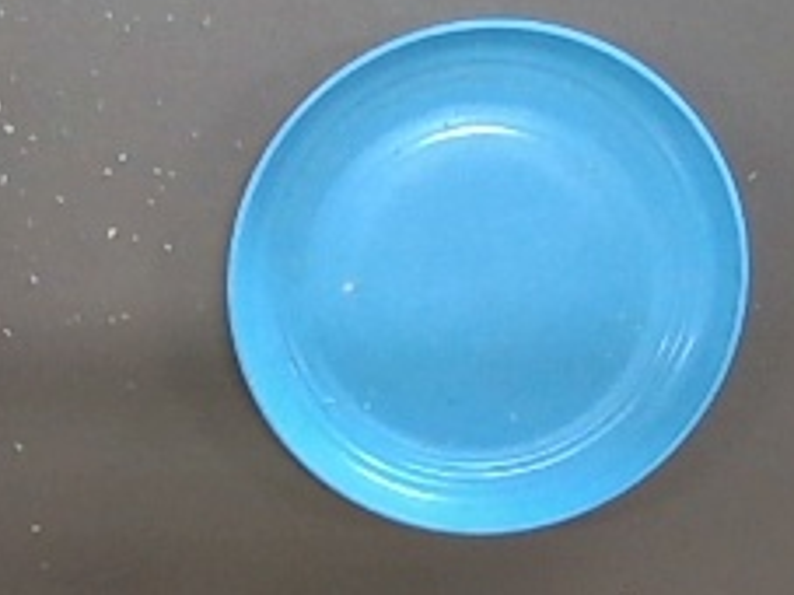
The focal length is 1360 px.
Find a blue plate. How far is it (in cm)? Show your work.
Location: (487, 257)
Edge pixels: (229, 276), (746, 276)
Apparent size = 746 - 229 = 517 px
True size: about 19.7 cm
Distance from the camera = focal length * true size / apparent size = 1360 * 19.7 / 517 = 51.8 cm
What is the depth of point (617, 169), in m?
0.52
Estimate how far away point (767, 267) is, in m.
0.54
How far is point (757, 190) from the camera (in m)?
0.53
